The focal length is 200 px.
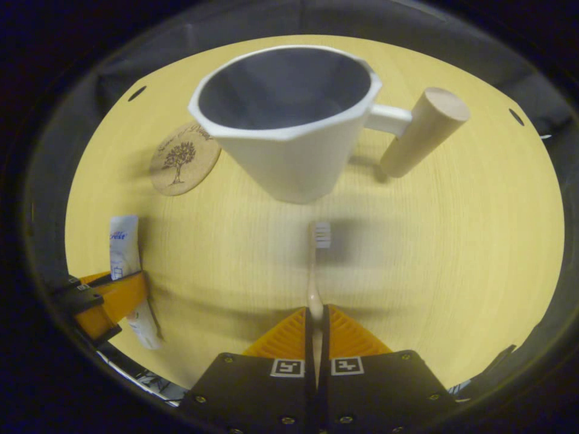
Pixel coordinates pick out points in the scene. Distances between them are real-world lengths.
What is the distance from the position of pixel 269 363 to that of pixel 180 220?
159mm

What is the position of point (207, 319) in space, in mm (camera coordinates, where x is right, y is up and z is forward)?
(-82, -108, 149)

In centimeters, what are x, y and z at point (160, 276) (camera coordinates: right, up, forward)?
(-14.0, -6.9, 16.4)

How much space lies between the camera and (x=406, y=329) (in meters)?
0.12

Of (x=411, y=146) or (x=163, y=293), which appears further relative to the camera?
(x=163, y=293)

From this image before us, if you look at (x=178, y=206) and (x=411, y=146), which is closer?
(x=411, y=146)

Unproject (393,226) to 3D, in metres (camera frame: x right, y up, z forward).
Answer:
(0.083, -0.008, 0.139)

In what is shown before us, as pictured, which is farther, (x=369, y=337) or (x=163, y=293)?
(x=163, y=293)

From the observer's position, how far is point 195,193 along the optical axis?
0.17 meters

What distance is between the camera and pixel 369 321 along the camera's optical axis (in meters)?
0.13

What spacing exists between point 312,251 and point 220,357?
4.15 inches

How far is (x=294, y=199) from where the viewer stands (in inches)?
5.46

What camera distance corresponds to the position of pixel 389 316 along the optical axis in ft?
0.41

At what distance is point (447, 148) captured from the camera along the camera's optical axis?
5.67 inches

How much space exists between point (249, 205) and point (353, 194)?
85 millimetres

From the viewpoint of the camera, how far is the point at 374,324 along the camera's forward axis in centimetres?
12.7

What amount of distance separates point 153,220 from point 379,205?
0.23 meters

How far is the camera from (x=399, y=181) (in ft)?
0.47

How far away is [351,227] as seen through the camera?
14.4 centimetres

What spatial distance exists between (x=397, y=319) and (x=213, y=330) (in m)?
0.17

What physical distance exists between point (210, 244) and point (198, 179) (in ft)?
0.22
